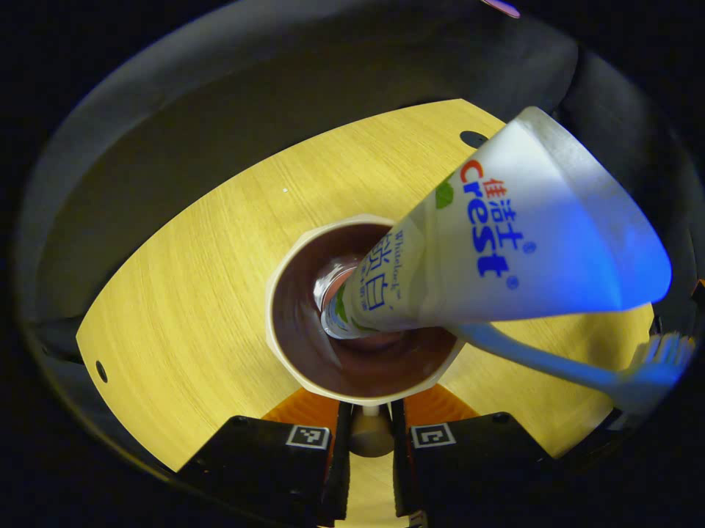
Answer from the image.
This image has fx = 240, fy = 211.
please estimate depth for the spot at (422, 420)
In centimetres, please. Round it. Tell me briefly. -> Its depth is about 6 cm.
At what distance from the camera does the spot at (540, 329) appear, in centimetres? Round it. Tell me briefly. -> The camera is 22 cm from the spot at (540, 329).
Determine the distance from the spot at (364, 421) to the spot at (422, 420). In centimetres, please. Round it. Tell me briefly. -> Just about 2 cm.
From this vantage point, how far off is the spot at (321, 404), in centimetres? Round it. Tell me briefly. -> The depth is 8 cm.
